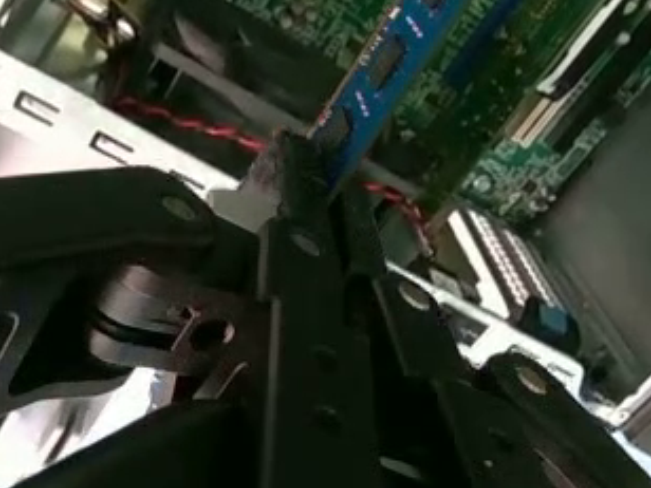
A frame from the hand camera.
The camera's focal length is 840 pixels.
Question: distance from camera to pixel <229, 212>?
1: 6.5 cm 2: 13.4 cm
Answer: 2: 13.4 cm

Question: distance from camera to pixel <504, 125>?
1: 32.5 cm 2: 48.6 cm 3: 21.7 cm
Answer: 1: 32.5 cm

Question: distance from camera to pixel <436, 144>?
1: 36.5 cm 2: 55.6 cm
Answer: 1: 36.5 cm

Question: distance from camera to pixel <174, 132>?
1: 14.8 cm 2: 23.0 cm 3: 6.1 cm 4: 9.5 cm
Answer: 2: 23.0 cm

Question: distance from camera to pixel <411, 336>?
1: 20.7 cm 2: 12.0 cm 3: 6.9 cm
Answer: 2: 12.0 cm

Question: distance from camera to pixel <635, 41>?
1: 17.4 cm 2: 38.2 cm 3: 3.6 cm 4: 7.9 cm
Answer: 2: 38.2 cm

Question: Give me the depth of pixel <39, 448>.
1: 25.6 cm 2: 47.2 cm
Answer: 2: 47.2 cm

